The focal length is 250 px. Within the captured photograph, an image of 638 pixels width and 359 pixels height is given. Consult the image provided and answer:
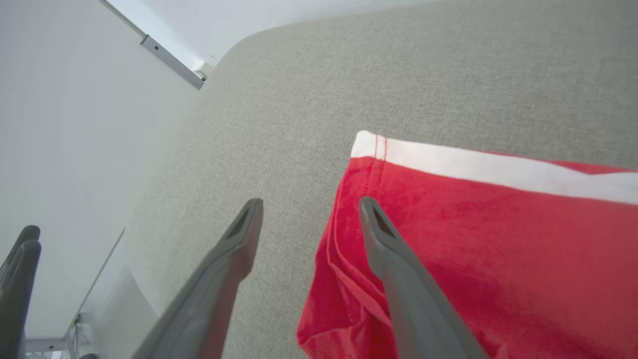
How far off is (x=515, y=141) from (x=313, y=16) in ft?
1.747

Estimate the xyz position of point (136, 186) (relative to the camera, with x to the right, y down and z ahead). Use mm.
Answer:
(-784, -48, 1027)

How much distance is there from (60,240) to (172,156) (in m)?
0.941

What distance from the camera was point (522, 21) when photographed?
194mm

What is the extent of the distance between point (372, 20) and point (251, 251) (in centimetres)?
32.3

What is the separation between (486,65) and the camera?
190 millimetres

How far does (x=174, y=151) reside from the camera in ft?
1.394

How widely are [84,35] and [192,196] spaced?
2.981 ft

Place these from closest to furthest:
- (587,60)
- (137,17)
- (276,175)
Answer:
(587,60) → (276,175) → (137,17)

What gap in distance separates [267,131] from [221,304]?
0.820 feet

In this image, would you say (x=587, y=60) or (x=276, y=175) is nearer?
(x=587, y=60)

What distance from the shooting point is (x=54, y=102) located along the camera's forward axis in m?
0.772

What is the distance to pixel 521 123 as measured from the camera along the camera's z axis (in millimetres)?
159

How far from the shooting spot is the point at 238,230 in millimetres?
91

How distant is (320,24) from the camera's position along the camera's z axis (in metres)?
0.349

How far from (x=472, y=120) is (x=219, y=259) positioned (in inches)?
7.41

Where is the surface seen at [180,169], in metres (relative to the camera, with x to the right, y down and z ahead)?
(-0.219, -0.044, 0.381)

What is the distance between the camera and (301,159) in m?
0.244

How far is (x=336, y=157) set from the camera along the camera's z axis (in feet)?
0.726

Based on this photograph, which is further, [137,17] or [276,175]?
[137,17]

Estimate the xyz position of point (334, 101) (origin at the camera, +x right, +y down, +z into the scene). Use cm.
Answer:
(1.4, -10.0, 25.2)

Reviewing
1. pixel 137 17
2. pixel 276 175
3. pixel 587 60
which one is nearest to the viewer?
pixel 587 60

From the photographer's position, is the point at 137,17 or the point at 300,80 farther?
the point at 137,17
